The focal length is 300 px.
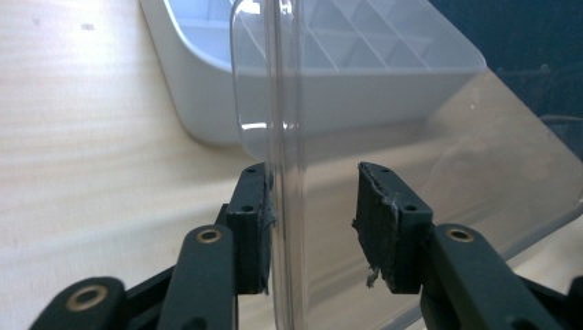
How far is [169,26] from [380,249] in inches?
7.14

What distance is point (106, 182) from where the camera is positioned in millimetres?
183

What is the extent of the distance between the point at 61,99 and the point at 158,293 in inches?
8.04

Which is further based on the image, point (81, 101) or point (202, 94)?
point (81, 101)

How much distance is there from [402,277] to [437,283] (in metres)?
0.011

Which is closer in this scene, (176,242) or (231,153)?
(176,242)

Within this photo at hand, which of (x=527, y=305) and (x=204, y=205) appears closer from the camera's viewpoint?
(x=527, y=305)

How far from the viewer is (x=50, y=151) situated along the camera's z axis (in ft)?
0.591

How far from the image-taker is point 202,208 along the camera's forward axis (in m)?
0.196

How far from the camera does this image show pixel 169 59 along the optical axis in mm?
208

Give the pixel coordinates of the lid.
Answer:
(446, 158)

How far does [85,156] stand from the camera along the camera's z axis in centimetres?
18.7

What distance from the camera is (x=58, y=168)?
0.177 metres

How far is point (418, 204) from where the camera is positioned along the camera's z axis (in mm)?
76

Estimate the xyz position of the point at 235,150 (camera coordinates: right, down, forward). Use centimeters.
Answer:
(-4.4, -1.1, 23.3)

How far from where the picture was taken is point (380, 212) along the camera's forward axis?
0.084 meters

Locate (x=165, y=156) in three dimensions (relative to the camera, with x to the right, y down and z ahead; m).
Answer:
(-0.088, -0.006, 0.208)

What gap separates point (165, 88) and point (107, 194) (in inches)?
4.01
